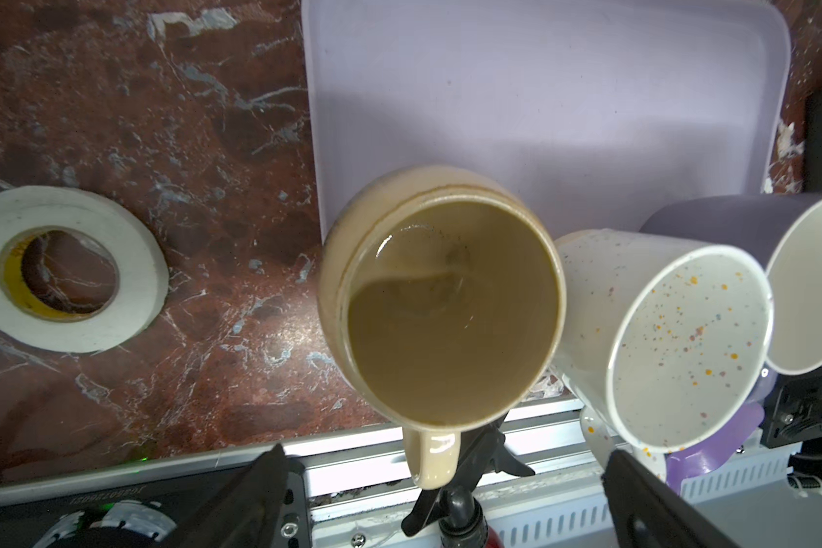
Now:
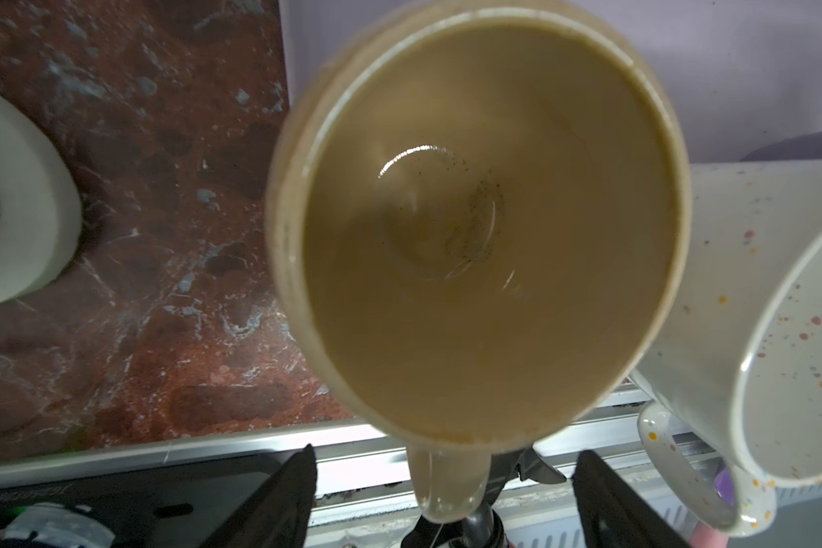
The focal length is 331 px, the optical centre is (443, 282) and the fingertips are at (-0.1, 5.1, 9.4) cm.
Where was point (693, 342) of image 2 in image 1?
[586, 357]
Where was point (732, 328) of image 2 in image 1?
[602, 348]
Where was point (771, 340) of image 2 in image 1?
[667, 353]
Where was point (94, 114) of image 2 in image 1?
[182, 213]
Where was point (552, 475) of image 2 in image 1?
[523, 470]
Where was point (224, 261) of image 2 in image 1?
[266, 309]
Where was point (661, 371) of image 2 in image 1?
[574, 378]
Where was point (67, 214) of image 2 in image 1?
[161, 282]
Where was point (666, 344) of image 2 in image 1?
[573, 359]
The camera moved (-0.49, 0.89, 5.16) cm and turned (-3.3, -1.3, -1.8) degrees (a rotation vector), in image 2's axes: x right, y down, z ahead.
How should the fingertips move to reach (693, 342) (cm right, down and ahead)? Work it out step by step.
Same point in image 1: (586, 357)
Lens distortion: small
With the camera's turn undone = (586, 357) rotated by (3.3, 1.3, 1.8) degrees = (591, 342)
Disparity in x = 591 - 693 = -102 px
Pixels from centre = 591 - 443 = 148 px
Depth = (focal length * move right - pixels from centre * move ahead) / disparity = (331 * (-0.49) - 148 * 5.16) / (-102) = (-162.19 - 763.68) / (-102) = -925.87 / (-102) = 9.1 cm
Right of the camera: about 6.9 cm
Down from the camera: about 1.5 cm
Offset = (right, down, depth) - fingertips = (6.9, 1.5, 9.1) - (-0.1, 5.1, 9.4) = (7.0, -3.6, -0.3) cm
Is that point where the fingertips would close? no
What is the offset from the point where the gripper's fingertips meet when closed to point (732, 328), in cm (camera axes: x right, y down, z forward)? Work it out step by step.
Same point in image 1: (602, 348)
Lens distortion: small
With the camera's turn undone = (602, 348) rotated by (3.3, 1.3, 1.8) degrees = (608, 334)
Disparity in x = 608 - 732 = -124 px
Pixels from centre = 608 - 443 = 165 px
Depth = (focal length * move right - pixels from centre * move ahead) / disparity = (331 * (-0.49) - 165 * 5.16) / (-124) = (-162.19 - 851.4) / (-124) = -1013.59 / (-124) = 8.2 cm
Right of the camera = (x - centre x) * depth / focal length = (732 - 443) * 8.2 / 331 = 7.2 cm
Down from the camera = (y - centre y) * depth / focal length = (328 - 282) * 8.2 / 331 = 1.1 cm
Offset = (right, down, depth) - fingertips = (7.2, 1.1, 8.2) - (-0.1, 5.1, 9.4) = (7.3, -4.0, -1.2) cm
Is that point where the fingertips would close? no
